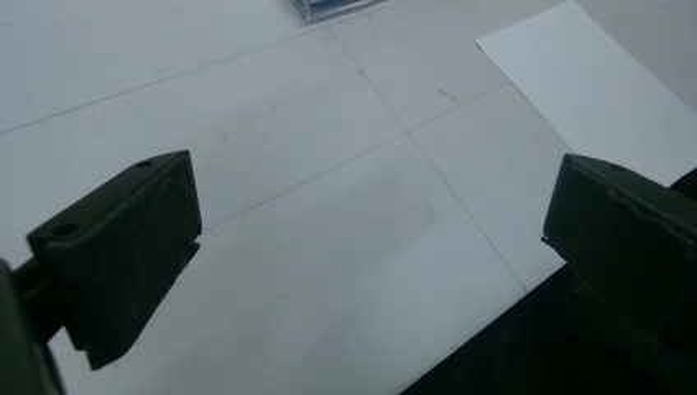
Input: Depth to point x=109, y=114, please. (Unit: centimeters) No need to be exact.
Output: About 19 centimeters
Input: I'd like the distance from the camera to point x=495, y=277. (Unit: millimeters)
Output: About 181 millimeters
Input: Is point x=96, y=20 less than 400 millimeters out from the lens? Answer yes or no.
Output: Yes
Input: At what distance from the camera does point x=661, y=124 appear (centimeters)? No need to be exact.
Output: About 24 centimeters
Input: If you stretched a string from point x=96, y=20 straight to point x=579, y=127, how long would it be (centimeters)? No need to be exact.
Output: About 31 centimeters
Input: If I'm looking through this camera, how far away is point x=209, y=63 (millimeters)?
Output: About 210 millimeters
